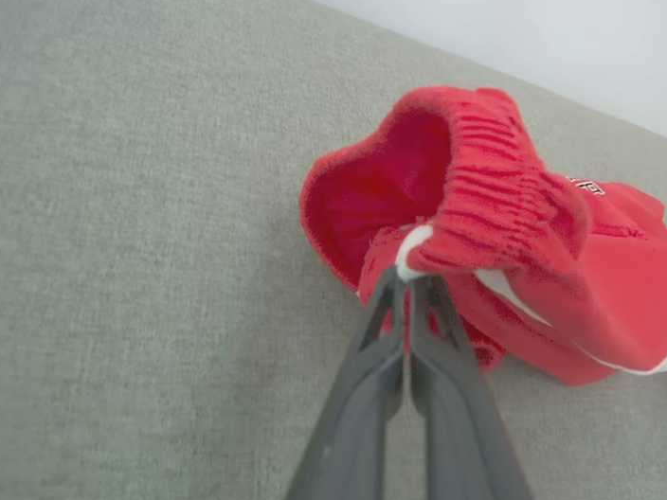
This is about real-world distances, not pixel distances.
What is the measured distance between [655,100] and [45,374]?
82.1cm

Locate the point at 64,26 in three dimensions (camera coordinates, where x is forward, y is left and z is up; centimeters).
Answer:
(24.3, 12.9, 10.8)

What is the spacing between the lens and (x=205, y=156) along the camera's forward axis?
224mm

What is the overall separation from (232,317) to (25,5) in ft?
0.628

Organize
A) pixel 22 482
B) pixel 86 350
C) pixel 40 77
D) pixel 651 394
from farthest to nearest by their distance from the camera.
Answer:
pixel 651 394 > pixel 40 77 > pixel 86 350 > pixel 22 482

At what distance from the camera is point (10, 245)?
17.4cm

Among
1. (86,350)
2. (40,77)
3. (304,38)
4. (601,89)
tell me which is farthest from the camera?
(601,89)

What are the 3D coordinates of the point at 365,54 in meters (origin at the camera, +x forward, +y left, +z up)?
(0.340, -0.025, 0.143)

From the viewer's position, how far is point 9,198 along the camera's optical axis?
18.3cm

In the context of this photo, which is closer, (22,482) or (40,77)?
(22,482)

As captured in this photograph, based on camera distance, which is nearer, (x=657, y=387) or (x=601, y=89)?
(x=657, y=387)

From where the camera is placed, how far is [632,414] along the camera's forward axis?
9.18 inches

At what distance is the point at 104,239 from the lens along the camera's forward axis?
0.186 meters

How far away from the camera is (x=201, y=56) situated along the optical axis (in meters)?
0.265

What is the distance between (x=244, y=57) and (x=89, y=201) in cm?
13.3

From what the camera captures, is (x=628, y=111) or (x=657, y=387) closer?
(x=657, y=387)

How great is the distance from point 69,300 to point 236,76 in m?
0.152

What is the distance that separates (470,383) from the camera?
72 millimetres

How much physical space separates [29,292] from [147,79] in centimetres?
12.2

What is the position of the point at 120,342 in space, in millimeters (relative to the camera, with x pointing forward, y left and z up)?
(169, 72, -32)

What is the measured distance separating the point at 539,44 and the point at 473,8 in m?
0.113

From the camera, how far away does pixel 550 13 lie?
21.52 inches

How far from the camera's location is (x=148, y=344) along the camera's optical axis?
172mm
